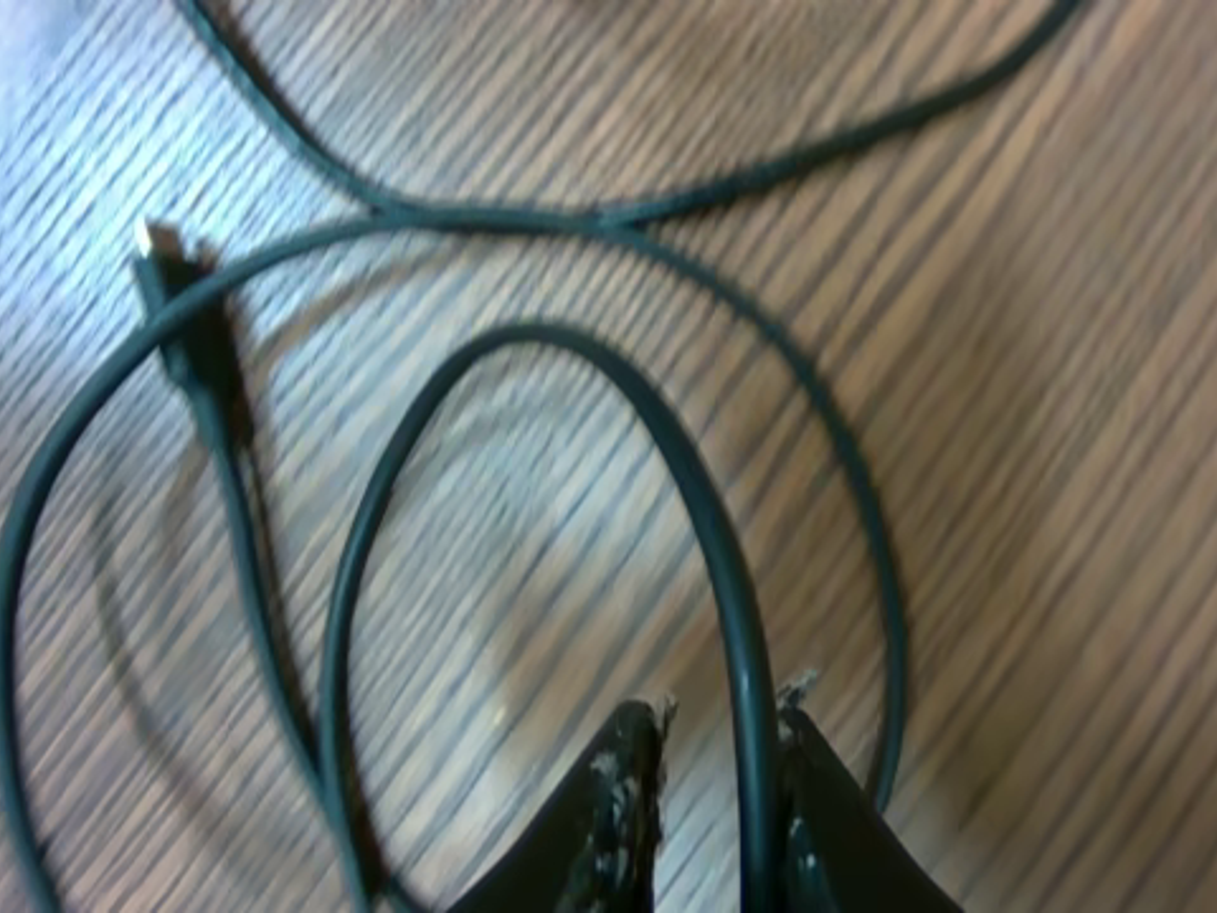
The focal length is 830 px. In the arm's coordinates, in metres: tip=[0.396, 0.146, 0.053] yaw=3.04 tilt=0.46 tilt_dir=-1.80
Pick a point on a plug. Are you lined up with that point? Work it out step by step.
Plug: pixel (199, 353)
Where the gripper would land: (692, 636)
Error right in the picture ≈ -0.090 m
Error up in the picture ≈ 0.051 m
Picture right, in the arm's axes = (cos(yaw), sin(yaw)) = (cos(3.04), sin(3.04)) = (-0.995, 0.101)
Picture up, in the arm's axes = (-sin(yaw), cos(yaw)) = (-0.101, -0.995)
Move = error right × picture right + error up × picture up = -0.090 × (-0.995, 0.101) + 0.051 × (-0.101, -0.995) = (0.084, -0.060) m
Goal = tip + move = (0.396, 0.146) + (0.084, -0.060) = (0.480, 0.086) m
Length of the move = √(0.084² + (-0.060)²) = 0.103 m
Lined up (within 0.02 m)? 0.103 ≥ 0.02, so no
